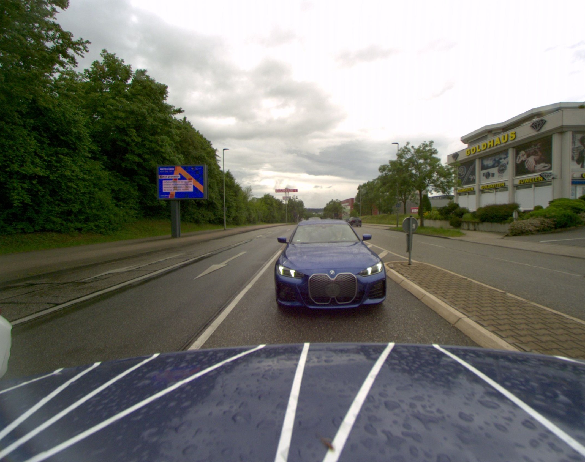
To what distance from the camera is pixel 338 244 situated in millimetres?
5394

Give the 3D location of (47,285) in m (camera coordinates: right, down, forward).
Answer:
(-6.86, 1.51, 7.62)

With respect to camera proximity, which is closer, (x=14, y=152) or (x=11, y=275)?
(x=11, y=275)

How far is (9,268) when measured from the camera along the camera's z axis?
9361 millimetres

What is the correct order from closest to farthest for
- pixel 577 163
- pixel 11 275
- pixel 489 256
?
pixel 11 275
pixel 489 256
pixel 577 163

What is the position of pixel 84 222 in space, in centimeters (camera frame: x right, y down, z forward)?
(-1435, -63, 1840)

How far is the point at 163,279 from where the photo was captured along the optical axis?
7.64m

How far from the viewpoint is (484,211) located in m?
22.9

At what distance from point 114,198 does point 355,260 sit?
2357 centimetres

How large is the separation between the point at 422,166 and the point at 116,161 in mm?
26186

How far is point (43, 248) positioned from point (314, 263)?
614 inches

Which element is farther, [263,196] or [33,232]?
[263,196]

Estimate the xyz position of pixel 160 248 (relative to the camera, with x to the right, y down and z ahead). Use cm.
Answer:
(-744, 94, 1483)

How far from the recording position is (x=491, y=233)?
19424mm

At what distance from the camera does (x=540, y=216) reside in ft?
51.3

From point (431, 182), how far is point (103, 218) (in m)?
27.5

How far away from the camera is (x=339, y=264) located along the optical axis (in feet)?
13.1

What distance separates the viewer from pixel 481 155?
30257 millimetres

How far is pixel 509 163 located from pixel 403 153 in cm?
1389

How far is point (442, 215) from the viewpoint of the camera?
2978 centimetres

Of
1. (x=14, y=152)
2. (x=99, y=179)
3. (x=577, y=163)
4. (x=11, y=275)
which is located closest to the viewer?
(x=11, y=275)

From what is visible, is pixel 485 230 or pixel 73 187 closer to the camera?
pixel 73 187

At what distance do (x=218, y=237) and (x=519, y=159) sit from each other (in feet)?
105
